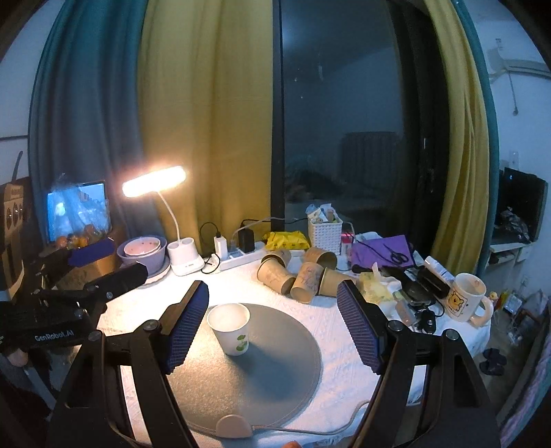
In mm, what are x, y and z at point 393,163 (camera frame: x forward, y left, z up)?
(1074, -714, 382)

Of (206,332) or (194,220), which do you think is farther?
(194,220)

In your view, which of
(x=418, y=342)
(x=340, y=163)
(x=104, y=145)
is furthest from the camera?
(x=340, y=163)

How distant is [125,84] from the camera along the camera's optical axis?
1.202ft

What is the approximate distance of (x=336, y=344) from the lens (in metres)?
0.356

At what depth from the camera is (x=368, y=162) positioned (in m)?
1.041

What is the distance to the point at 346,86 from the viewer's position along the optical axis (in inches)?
33.69

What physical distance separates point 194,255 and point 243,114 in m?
0.452

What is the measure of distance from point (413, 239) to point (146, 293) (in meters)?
1.382

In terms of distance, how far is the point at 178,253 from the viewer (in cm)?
60.3

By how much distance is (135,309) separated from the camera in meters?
0.422

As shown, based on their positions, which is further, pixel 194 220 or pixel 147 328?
pixel 194 220

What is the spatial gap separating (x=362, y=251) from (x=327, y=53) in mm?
916

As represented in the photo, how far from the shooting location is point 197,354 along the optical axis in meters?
0.326

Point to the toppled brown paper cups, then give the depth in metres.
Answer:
(308, 278), 0.477 metres

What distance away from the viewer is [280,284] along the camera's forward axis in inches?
19.48

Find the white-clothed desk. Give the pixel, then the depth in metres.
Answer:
[331,331], 0.391 metres

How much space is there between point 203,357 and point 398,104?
5.012ft

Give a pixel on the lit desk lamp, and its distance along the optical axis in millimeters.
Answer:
[155, 181], 425 millimeters

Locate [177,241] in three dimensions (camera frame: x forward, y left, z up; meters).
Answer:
(0.626, 0.300, -0.042)
